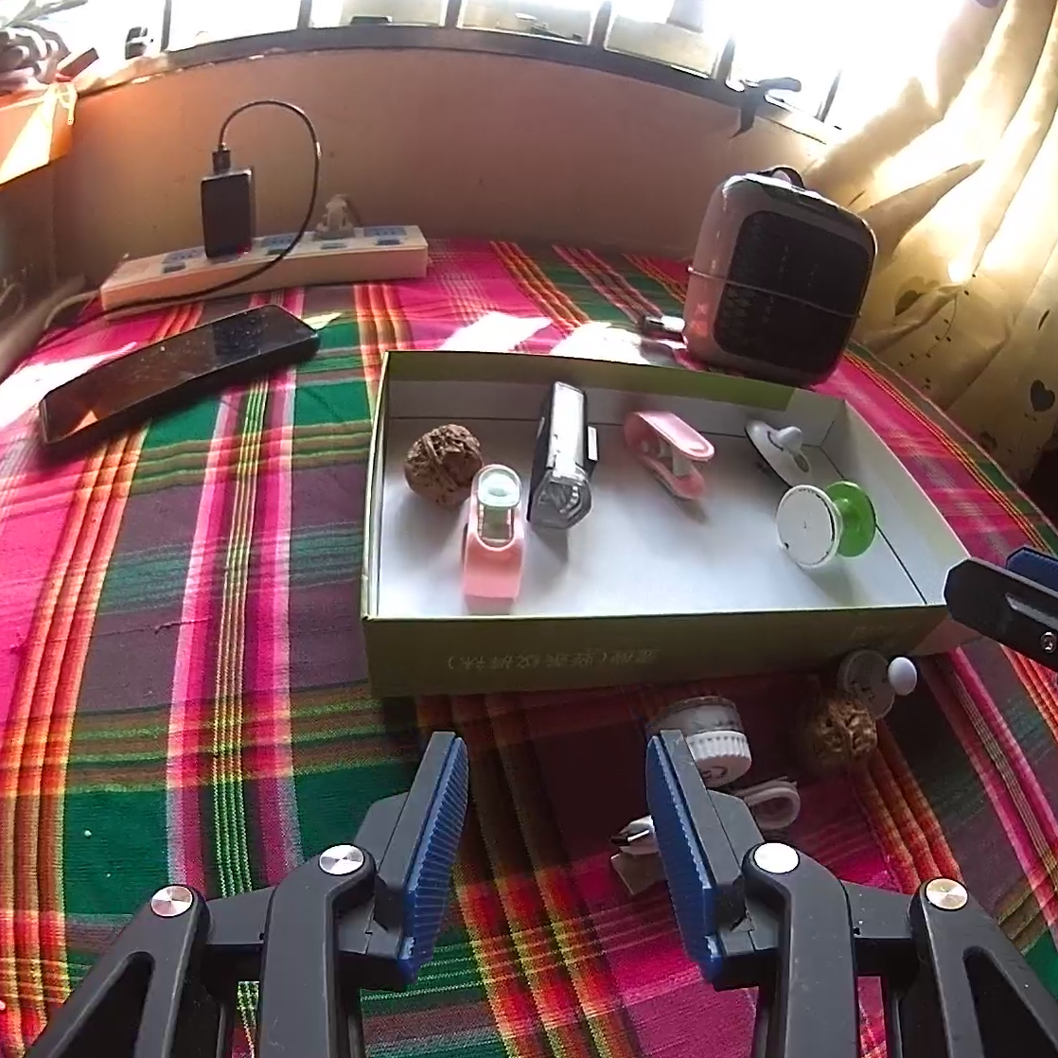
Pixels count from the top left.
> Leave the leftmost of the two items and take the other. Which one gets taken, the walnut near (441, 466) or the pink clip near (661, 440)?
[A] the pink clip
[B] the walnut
[A] the pink clip
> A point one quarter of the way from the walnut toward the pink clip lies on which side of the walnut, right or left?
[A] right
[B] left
[A] right
